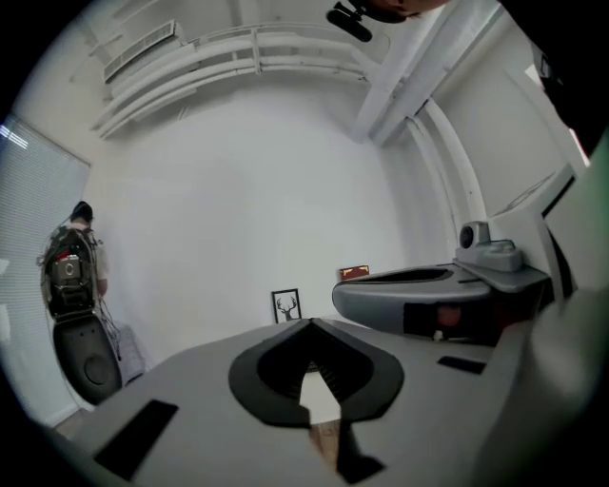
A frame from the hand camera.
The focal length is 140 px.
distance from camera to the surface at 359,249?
About 870 mm.

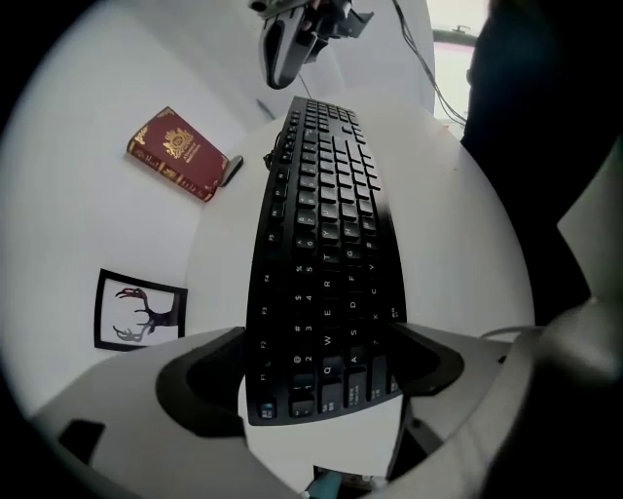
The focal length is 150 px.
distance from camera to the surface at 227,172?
About 349 mm.

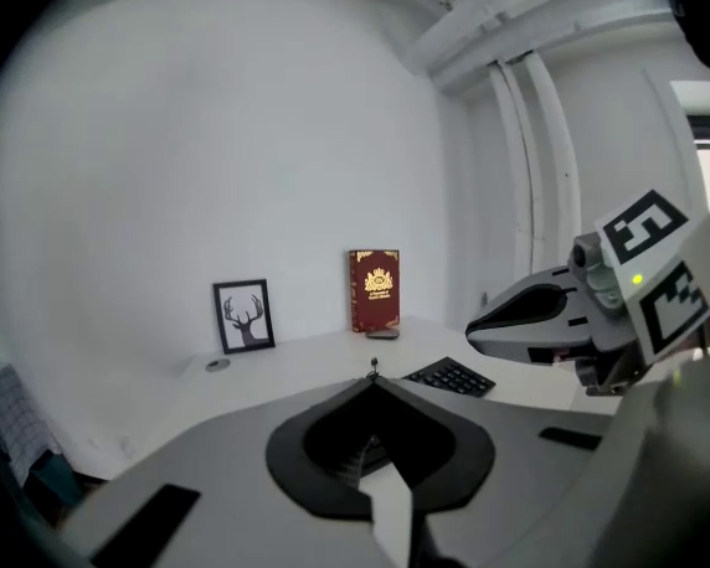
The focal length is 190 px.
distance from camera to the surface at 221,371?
About 377 mm.

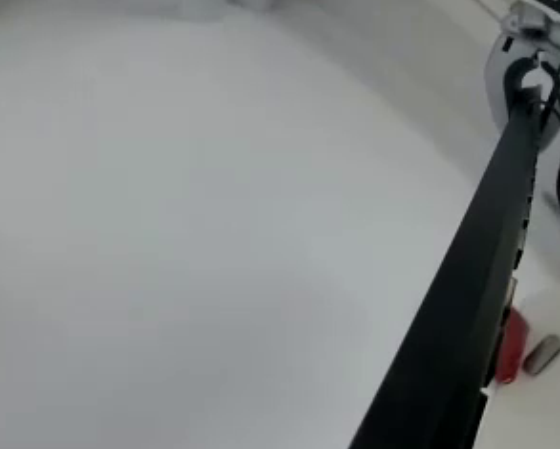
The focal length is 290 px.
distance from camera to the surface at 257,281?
About 503 mm.

